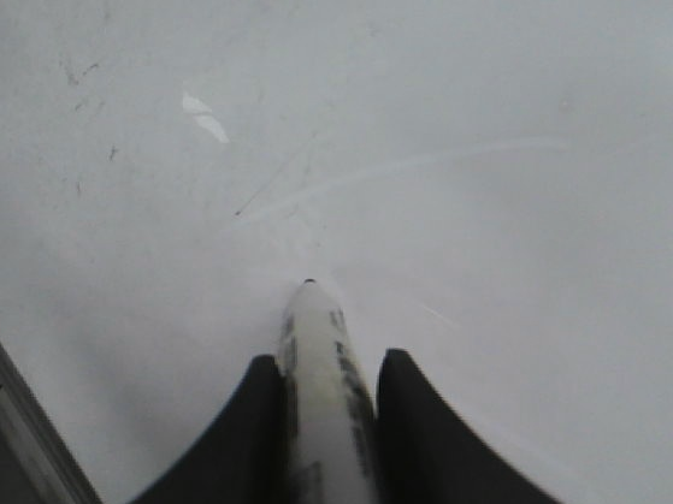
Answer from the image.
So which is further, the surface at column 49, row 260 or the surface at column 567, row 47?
the surface at column 49, row 260
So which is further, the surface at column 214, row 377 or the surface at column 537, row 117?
the surface at column 214, row 377
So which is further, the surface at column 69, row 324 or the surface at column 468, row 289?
the surface at column 69, row 324
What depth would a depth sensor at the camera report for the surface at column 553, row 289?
6.7 inches
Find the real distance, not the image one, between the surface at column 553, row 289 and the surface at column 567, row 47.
2.8 inches
